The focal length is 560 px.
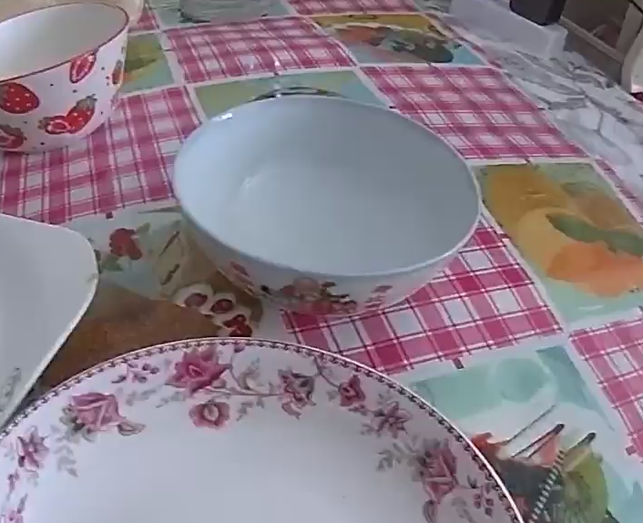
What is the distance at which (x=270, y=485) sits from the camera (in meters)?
0.171

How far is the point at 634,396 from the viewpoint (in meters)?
0.221

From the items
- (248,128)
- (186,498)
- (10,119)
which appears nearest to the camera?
(186,498)

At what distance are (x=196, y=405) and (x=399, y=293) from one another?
79 millimetres

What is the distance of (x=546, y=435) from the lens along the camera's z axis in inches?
7.92

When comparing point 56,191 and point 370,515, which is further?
point 56,191

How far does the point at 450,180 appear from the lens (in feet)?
0.739

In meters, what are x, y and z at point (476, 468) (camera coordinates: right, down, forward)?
(0.048, 0.060, 0.157)

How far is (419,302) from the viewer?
24.2 centimetres

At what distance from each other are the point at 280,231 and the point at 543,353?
124 mm

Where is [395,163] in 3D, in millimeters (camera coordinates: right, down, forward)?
(33, -44, 243)

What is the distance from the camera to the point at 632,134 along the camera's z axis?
1.359ft

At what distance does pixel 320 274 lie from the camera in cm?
16.9

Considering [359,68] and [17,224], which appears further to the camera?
[359,68]

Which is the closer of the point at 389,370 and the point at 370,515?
the point at 370,515

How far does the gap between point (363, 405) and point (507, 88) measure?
336mm

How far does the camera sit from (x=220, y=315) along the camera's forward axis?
0.227 m

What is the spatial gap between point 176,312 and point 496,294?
5.65 inches

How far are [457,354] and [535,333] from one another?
44 millimetres

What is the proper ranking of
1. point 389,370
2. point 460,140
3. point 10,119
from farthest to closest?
point 460,140 → point 10,119 → point 389,370

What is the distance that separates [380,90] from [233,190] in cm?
18.8

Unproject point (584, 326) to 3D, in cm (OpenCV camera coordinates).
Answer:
(12.5, 2.5, 24.6)

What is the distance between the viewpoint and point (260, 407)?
0.182m
